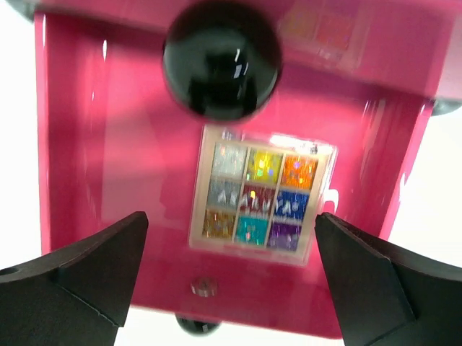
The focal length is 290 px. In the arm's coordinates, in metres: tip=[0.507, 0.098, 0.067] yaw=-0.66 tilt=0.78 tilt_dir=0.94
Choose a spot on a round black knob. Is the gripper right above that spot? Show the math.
Round black knob: pixel (220, 58)
Spot straight below the gripper: (231, 212)
Gap right in the image ≈ 0.001 m
Gap up in the image ≈ 0.055 m
Image right, in the arm's axes = (cos(yaw), sin(yaw)) = (cos(-0.66), sin(-0.66)) = (0.790, -0.613)
Image up, in the arm's axes = (-sin(yaw), cos(yaw)) = (0.613, 0.790)
Move = gap right · image right + gap up · image up = 0.001 · (0.790, -0.613) + 0.055 · (0.613, 0.790) = (0.035, 0.043) m
Goal = tip + move = (0.507, 0.098) + (0.035, 0.043) = (0.542, 0.141) m
Length of the move = √(0.035² + 0.043²) = 0.055 m
Lined up (within 0.02 m)? 0.055 ≥ 0.02, so no
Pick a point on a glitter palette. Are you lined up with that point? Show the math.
Glitter palette: pixel (260, 198)
Spot straight below the gripper: (231, 212)
Gap right in the image ≈ 0.016 m
Gap up in the image ≈ 0.009 m
Image right, in the arm's axes = (cos(yaw), sin(yaw)) = (cos(-0.66), sin(-0.66)) = (0.790, -0.613)
Image up, in the arm's axes = (-sin(yaw), cos(yaw)) = (0.613, 0.790)
Move = gap right · image right + gap up · image up = 0.016 · (0.790, -0.613) + 0.009 · (0.613, 0.790) = (0.018, -0.003) m
Goal = tip + move = (0.507, 0.098) + (0.018, -0.003) = (0.525, 0.095) m
Length of the move = √(0.018² + (-0.003)²) = 0.018 m
Lined up (within 0.02 m)? 0.018 < 0.02, so yes
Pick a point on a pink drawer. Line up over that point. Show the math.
Pink drawer: pixel (109, 144)
Spot straight below the gripper: (231, 212)
Gap right in the image ≈ -0.067 m
Gap up in the image ≈ 0.039 m
Image right, in the arm's axes = (cos(yaw), sin(yaw)) = (cos(-0.66), sin(-0.66)) = (0.790, -0.613)
Image up, in the arm's axes = (-sin(yaw), cos(yaw)) = (0.613, 0.790)
Move = gap right · image right + gap up · image up = -0.067 · (0.790, -0.613) + 0.039 · (0.613, 0.790) = (-0.029, 0.072) m
Goal = tip + move = (0.507, 0.098) + (-0.029, 0.072) = (0.478, 0.170) m
Length of the move = √((-0.029)² + 0.072²) = 0.078 m
Already lined up (within 0.02 m)? 0.078 ≥ 0.02, so no
